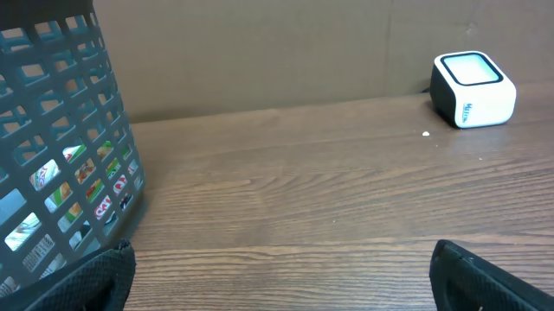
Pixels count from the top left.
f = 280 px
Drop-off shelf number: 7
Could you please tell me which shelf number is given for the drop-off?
The drop-off shelf number is 7.
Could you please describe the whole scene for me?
A brown wood-grain surface fills most of the view, with a plain greyish-beige panel behind it. A dark basket with diamond-shaped openings stands on the left with colourful items visible inside, and a white cube-like object with a dark-edged, pale blue face sits near the back right. Two dark gripper fingers reach in from the lower corners.
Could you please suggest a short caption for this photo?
Wooden tabletop seen from a gripper
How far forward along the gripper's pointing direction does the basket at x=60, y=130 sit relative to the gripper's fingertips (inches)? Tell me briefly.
About 5.9in.
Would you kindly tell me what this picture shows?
The picture shows a wooden surface with a dark lattice-sided basket on the left and a small white cube-like object at the back right.
